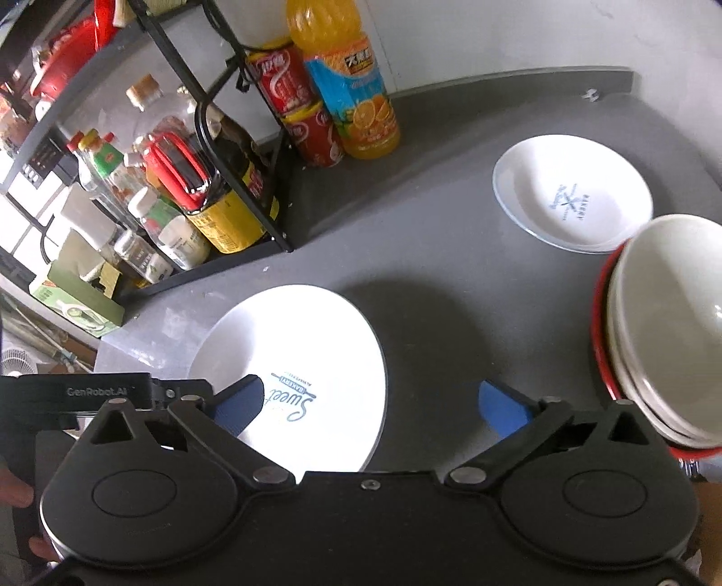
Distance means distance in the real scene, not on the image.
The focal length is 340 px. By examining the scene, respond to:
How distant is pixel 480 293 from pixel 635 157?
0.303m

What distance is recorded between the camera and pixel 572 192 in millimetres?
307

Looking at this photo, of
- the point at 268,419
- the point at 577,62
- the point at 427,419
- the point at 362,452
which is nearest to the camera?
the point at 362,452

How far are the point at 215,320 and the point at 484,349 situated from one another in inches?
11.86

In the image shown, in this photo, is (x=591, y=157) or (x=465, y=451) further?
(x=591, y=157)

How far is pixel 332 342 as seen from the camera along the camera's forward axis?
0.294 m

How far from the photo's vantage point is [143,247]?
389 millimetres

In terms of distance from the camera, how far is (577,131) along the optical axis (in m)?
0.356

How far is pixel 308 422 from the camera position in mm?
275

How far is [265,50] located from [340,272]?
0.279m

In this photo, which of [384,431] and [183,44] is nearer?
[384,431]

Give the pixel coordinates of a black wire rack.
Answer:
[218,158]

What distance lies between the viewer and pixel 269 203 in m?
0.348

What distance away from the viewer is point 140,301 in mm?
448

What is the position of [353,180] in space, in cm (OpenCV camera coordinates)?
(-2.4, -15.2, 41.8)

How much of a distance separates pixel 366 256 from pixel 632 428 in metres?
0.306

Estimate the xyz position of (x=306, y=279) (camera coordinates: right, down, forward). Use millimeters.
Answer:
(-71, -19, 361)

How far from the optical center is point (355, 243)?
363 millimetres

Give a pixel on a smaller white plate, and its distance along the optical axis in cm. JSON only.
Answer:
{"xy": [573, 193], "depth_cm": 30.6}

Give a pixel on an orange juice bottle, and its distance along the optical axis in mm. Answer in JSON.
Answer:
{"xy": [352, 85], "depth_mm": 327}
